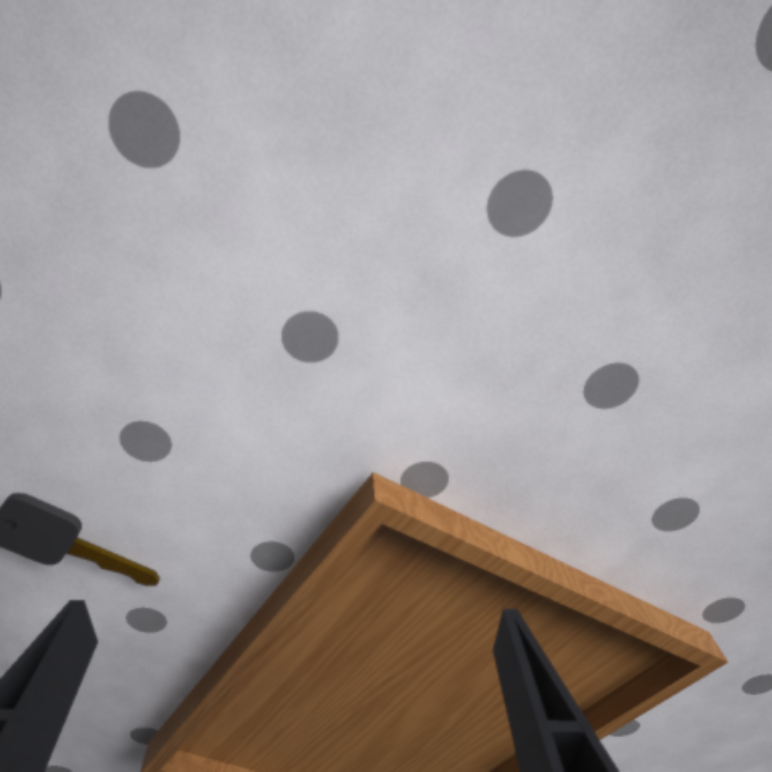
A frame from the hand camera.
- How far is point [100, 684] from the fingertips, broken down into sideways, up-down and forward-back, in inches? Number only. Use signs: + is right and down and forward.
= (-3.5, 4.4, 2.1)
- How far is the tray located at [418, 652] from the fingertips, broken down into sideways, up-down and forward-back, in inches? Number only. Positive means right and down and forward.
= (1.5, 3.4, 2.1)
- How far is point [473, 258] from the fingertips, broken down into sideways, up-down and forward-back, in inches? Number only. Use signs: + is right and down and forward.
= (1.6, -2.6, 2.0)
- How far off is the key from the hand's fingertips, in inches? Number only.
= 3.9
